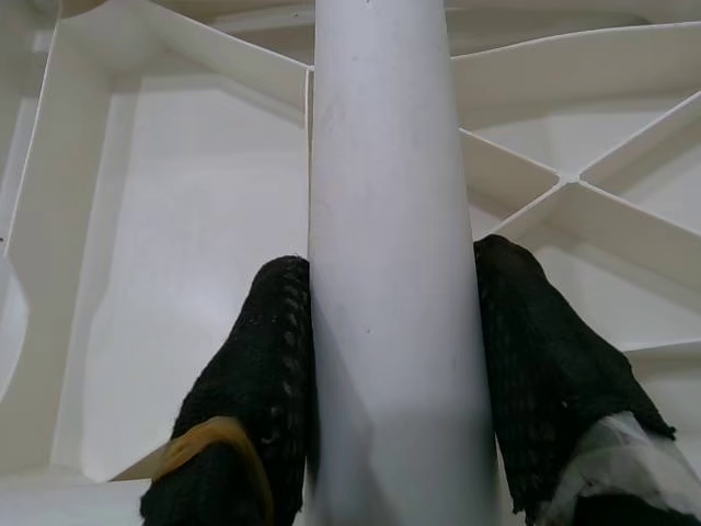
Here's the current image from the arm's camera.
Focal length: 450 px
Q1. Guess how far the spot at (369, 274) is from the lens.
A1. about 0.078 meters

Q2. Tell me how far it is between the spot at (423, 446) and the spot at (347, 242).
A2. about 0.036 meters

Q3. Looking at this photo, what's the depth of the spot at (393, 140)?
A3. about 0.086 meters

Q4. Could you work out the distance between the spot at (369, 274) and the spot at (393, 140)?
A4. about 0.027 meters

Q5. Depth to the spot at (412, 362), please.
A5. about 0.070 meters

